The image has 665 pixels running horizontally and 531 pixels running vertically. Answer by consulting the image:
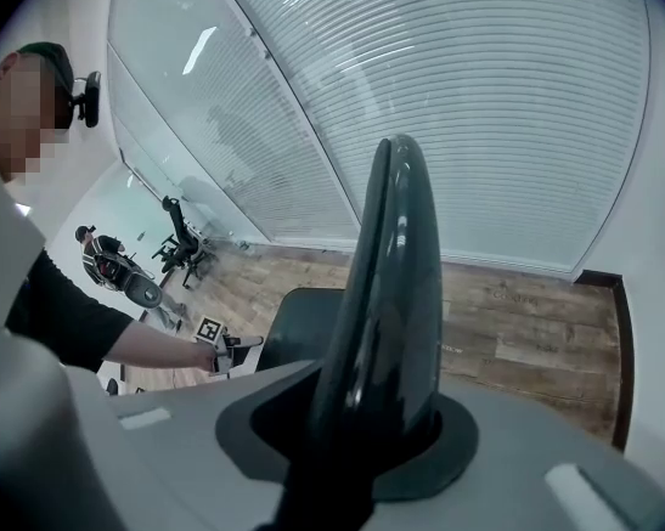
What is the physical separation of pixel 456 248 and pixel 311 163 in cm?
89.4

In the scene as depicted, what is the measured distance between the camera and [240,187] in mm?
1383

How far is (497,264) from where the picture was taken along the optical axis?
0.741 metres

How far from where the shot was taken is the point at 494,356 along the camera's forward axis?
1.832 feet

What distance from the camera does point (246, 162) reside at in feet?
3.623

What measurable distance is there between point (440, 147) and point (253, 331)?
1.602m

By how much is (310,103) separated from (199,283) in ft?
8.475

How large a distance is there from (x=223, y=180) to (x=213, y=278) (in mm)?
1306

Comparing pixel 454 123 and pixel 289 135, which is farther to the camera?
pixel 289 135

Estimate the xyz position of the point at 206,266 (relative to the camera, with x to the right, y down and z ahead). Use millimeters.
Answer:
(-1882, 8, 2486)

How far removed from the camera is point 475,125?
0.408 m

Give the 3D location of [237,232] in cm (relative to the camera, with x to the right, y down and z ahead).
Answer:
(-119.1, -41.3, 218.9)

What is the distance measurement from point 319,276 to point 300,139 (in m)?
0.888

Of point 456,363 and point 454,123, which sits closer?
point 454,123

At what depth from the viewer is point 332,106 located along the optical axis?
593mm

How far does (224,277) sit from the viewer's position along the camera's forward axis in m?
2.036

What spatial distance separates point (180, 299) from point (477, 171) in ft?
11.419

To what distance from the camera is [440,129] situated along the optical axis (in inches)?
19.05

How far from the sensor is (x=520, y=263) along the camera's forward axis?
664 mm

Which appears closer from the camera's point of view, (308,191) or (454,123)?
(454,123)

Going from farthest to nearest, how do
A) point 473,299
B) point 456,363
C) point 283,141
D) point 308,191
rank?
point 308,191, point 283,141, point 473,299, point 456,363

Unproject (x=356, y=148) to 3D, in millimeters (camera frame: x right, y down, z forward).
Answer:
(95, -500, 707)

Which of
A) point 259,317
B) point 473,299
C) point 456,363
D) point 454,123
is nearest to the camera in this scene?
point 454,123
